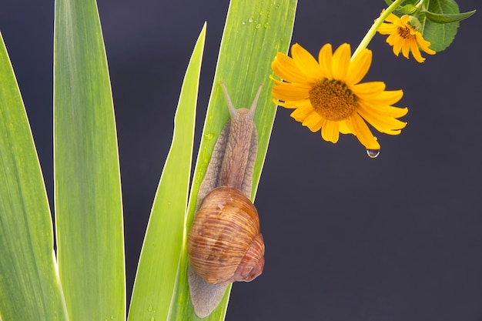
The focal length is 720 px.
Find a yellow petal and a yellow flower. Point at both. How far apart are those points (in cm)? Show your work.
Yellow petal: pixel (382, 122), depth: about 30.5 cm
Yellow flower: pixel (336, 94), depth: about 30.8 cm
Difference in the image plane: about 2.3 cm
Depth difference = 30.8 - 30.5 = 0.3 cm
Straight-line distance = sqrt(difference in the image plane^2 + depth difference^2) = sqrt(2.3^2 + 0.3^2) = 2.3 cm
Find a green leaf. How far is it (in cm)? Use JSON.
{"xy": [447, 17], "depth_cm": 28.9}
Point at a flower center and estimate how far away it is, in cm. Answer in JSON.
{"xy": [333, 100], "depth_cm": 31.0}
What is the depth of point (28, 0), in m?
0.433
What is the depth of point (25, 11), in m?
0.434
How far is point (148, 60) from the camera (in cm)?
45.1
